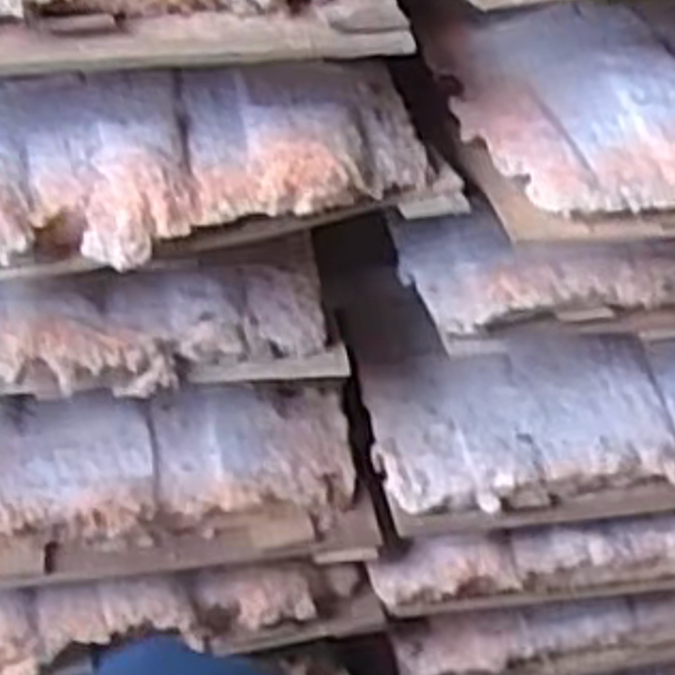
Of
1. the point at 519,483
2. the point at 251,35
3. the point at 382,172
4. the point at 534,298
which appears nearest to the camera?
the point at 251,35

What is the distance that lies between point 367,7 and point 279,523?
25.2cm

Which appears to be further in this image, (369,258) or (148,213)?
(369,258)

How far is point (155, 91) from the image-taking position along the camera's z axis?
1.623 feet

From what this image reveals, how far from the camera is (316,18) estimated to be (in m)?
0.44

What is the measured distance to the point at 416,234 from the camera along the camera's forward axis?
56.8 cm

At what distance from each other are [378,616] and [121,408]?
166 mm

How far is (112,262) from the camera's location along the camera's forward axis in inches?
17.88

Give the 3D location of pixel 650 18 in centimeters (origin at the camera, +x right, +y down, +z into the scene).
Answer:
(12.7, -13.0, 55.0)

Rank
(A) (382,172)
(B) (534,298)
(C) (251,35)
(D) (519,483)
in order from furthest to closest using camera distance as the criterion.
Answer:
(D) (519,483) > (B) (534,298) > (A) (382,172) > (C) (251,35)

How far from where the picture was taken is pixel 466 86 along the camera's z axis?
556mm

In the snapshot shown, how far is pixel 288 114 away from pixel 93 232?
3.27 inches

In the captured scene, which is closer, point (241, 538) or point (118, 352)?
point (118, 352)

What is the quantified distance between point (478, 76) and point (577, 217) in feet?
0.32

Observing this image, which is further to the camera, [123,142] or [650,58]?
[650,58]

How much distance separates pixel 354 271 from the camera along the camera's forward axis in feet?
2.01

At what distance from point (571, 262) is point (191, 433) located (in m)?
0.19

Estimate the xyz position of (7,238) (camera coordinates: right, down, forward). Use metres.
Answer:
(-0.111, -0.033, 0.447)

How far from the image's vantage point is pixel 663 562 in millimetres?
653

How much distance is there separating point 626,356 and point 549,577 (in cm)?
11.2

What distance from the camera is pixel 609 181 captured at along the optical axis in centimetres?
48.6

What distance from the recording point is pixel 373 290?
0.62m

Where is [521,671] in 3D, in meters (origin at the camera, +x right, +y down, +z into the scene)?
(0.097, 0.177, 0.714)
